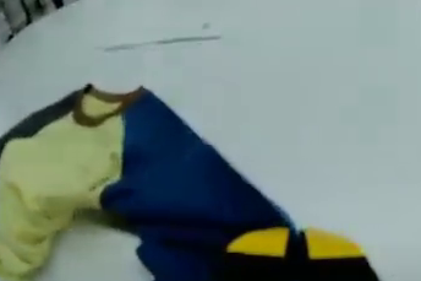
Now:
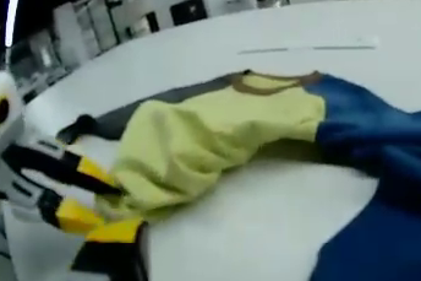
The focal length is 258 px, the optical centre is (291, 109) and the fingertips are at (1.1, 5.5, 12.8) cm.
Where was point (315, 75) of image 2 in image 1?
[137, 93]
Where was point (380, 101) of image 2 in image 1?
[186, 133]
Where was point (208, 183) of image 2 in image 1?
[41, 252]
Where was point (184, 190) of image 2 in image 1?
[28, 260]
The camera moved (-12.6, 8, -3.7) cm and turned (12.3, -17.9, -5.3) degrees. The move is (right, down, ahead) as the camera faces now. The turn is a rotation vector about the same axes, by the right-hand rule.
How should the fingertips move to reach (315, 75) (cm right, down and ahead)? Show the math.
Match in image 1: (137, 93)
Lens distortion: too large to triangulate
Depth by eye ≈ 35.8 cm
Right of the camera = (x - centre x) * depth / focal length = (315 - 291) * 35.8 / 258 = 3.3 cm
Down from the camera = (y - centre y) * depth / focal length = (75 - 109) * 35.8 / 258 = -4.7 cm
From the fingertips = (right, down, depth) - fingertips = (3.3, -4.7, 35.8) - (1.1, 5.5, 12.8) = (2.2, -10.2, 23.0) cm
Between the fingers? no
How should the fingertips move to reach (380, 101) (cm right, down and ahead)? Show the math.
Match in image 1: (186, 133)
Lens distortion: too large to triangulate
Depth by eye ≈ 26.9 cm
Right of the camera ≈ 9.6 cm
Down from the camera ≈ -0.9 cm
From the fingertips = (right, down, depth) - fingertips = (9.6, -0.9, 26.9) - (1.1, 5.5, 12.8) = (8.5, -6.4, 14.1) cm
Between the fingers? no
